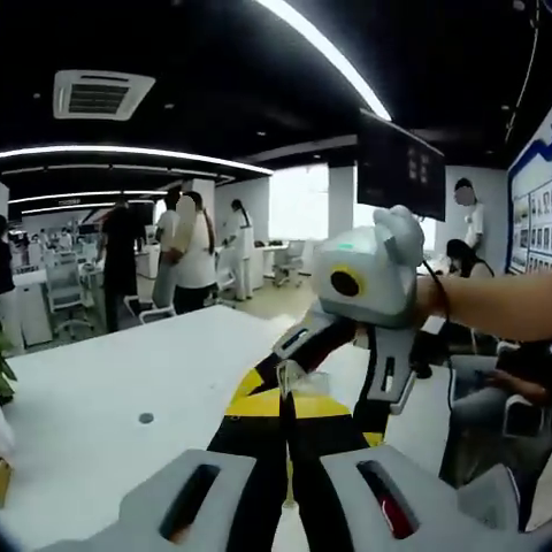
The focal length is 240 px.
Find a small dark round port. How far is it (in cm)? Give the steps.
Position in the image: (344, 282)
Opposite edges: (330, 276), (359, 291)
Size in the image = √((359 - 330)² + (291 - 276)²) = 33 px
True size ≈ 2.3 cm
Depth = focal length · true size / size in the image = 240 · 2.3 / 33 = 16.7 cm
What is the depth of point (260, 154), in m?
4.824
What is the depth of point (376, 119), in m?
0.703
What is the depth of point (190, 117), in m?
2.819
